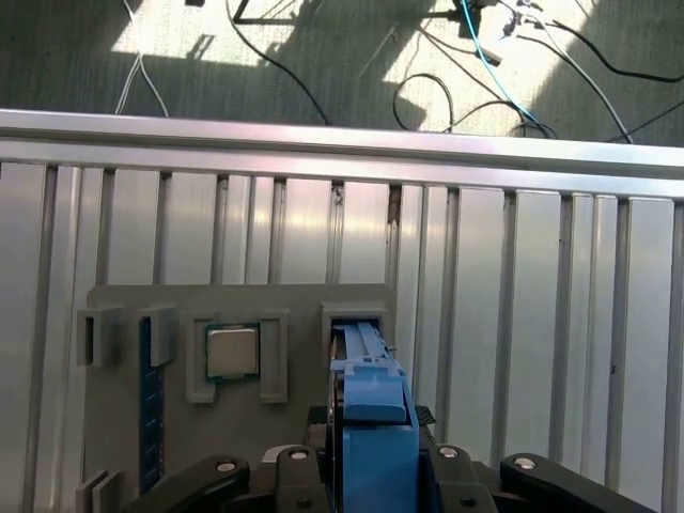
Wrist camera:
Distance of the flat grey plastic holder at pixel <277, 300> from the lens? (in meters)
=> 0.282 m
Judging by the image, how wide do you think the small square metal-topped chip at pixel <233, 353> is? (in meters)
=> 0.032 m
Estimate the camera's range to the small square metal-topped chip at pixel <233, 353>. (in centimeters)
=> 27.2 cm
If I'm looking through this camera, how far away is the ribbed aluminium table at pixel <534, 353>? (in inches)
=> 11.5 in
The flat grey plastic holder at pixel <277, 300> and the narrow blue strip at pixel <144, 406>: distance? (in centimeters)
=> 10.3 cm
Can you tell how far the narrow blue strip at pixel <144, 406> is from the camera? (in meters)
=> 0.257 m
